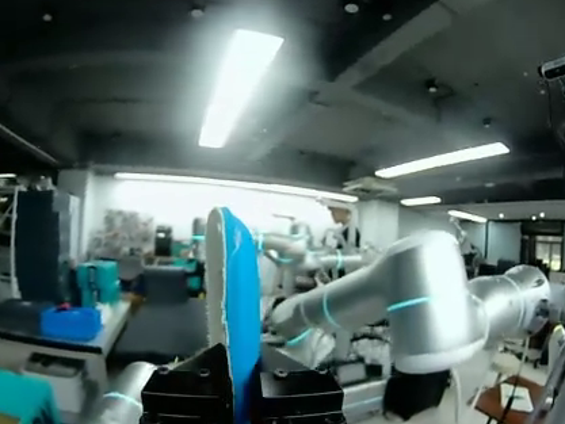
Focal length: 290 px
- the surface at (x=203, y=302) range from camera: 2.1 meters
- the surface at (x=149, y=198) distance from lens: 6.0 meters
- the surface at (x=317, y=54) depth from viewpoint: 2.8 meters
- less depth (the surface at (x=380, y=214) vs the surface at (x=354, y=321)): the surface at (x=354, y=321)
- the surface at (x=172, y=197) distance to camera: 6.2 meters
